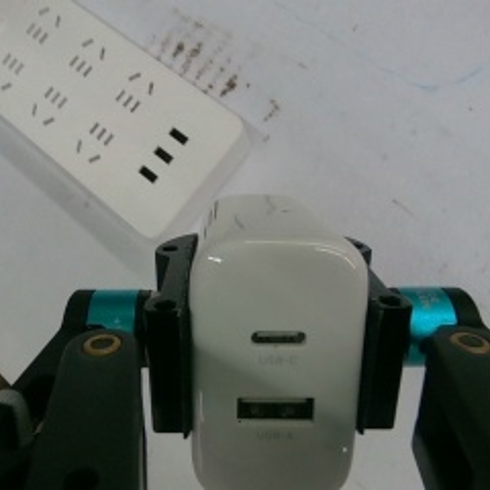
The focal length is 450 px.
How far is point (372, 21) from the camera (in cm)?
27.0
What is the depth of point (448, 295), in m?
0.087
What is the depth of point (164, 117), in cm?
25.7
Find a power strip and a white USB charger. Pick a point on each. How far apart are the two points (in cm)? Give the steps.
Power strip: pixel (86, 113), depth ≈ 26.9 cm
White USB charger: pixel (278, 346), depth ≈ 7.8 cm
Gap in the image plane ≈ 13.1 cm
Depth gap = 26.9 - 7.8 = 19.1 cm
Straight-line distance = √(gap in the image plane² + depth gap²) = √(13.1² + 19.1²) = 23.2 cm
